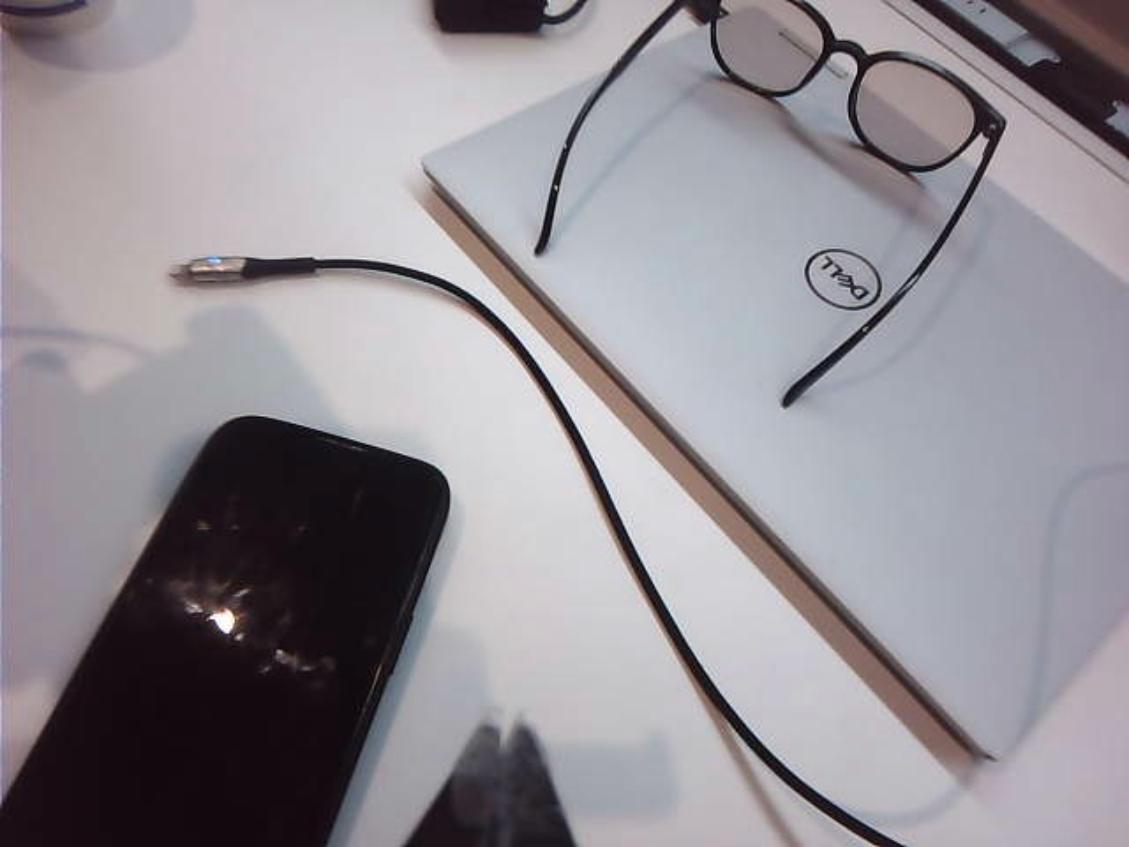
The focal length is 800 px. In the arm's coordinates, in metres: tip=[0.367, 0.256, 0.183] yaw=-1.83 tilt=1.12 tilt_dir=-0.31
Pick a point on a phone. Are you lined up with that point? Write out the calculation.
Phone: pixel (209, 722)
Going straight down, the gripper lands at: (492, 844)
Gap right in the image ≈ -0.077 m
Gap up in the image ≈ 0.026 m
Image right, in the arm's axes = (cos(yaw), sin(yaw)) = (cos(-1.83), sin(-1.83)) = (-0.256, -0.967)
Image up, in the arm's axes = (-sin(yaw), cos(yaw)) = (0.967, -0.256)
Move = gap right × image right + gap up × image up = -0.077 × (-0.256, -0.967) + 0.026 × (0.967, -0.256) = (0.045, 0.068) m
New position = tip + move = (0.367, 0.256) + (0.045, 0.068) = (0.412, 0.324) m
Distance to move = √(0.045² + 0.068²) = 0.082 m
Lined up (within 0.02 m)? 0.082 ≥ 0.02, so no
